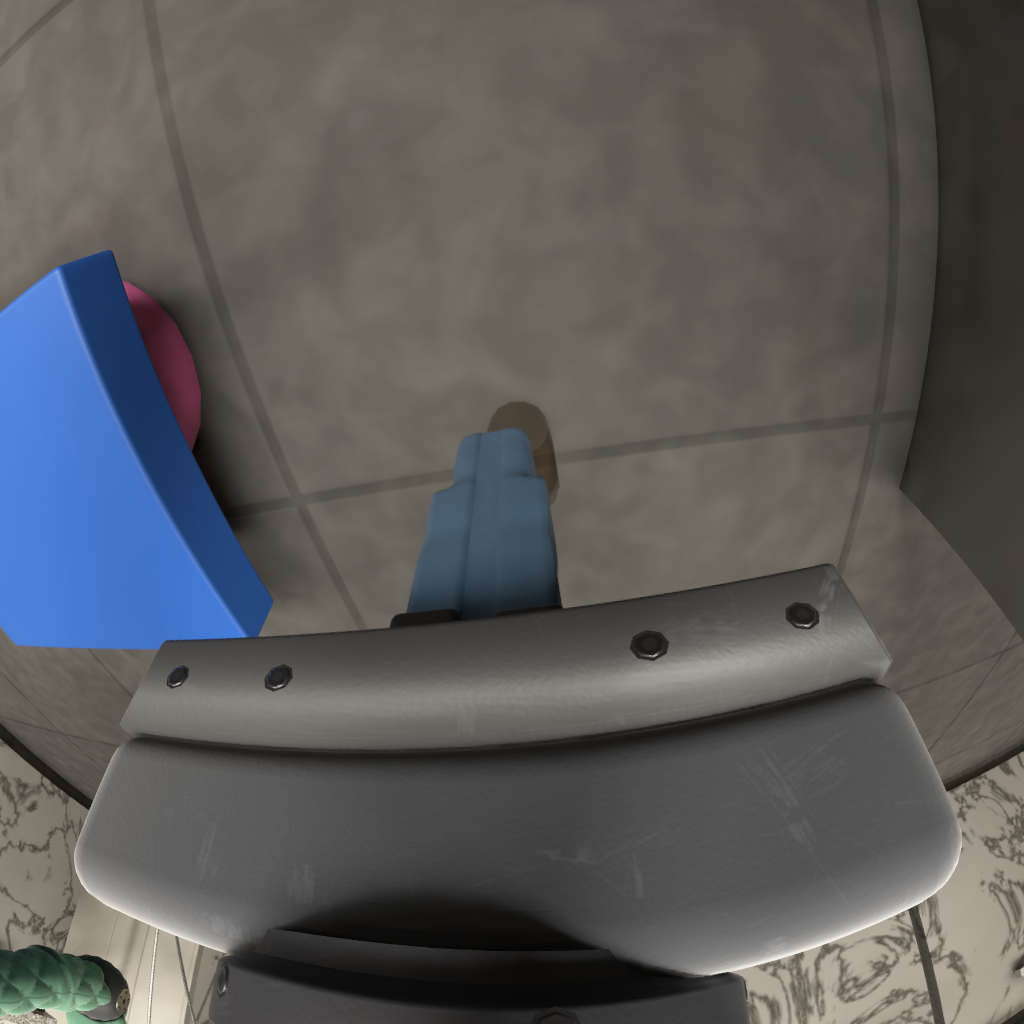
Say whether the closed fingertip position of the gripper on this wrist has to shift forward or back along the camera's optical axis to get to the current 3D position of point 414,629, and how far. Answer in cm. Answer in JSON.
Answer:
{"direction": "back", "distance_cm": 8.4}

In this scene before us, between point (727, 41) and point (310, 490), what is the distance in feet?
1.496

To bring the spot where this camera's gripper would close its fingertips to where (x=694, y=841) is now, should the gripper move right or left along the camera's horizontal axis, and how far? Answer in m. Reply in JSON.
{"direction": "right", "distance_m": 0.021}

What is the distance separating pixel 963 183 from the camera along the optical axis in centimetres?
20.5

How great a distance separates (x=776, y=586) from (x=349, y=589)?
1.475 ft

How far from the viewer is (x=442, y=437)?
0.372 metres

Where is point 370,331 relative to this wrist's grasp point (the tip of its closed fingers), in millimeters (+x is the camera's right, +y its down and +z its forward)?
(-93, -108, 172)

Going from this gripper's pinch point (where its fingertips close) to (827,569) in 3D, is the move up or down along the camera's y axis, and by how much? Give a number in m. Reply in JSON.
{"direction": "down", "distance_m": 0.024}

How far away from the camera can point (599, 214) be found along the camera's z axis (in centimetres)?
27.8

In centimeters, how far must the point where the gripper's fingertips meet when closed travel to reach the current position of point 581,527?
27.6

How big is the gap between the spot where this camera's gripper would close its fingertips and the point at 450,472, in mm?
242

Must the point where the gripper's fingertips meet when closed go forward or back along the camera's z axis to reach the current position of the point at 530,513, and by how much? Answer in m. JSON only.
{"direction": "back", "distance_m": 0.044}

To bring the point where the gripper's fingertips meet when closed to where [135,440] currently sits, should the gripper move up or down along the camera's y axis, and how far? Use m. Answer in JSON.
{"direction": "up", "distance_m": 0.025}

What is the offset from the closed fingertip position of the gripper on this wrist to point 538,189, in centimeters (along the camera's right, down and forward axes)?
(2.0, -18.3, 11.7)

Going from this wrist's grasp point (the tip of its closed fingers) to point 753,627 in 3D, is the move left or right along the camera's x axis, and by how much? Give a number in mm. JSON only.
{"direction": "right", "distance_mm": 34}

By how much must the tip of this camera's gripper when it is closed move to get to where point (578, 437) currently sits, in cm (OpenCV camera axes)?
(5.3, -3.9, 21.9)

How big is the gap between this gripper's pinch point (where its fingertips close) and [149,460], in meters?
0.226

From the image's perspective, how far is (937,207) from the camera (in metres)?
0.242

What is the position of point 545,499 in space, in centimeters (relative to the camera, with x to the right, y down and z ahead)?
(0.7, -0.3, 11.2)

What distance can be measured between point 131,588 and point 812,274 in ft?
1.760
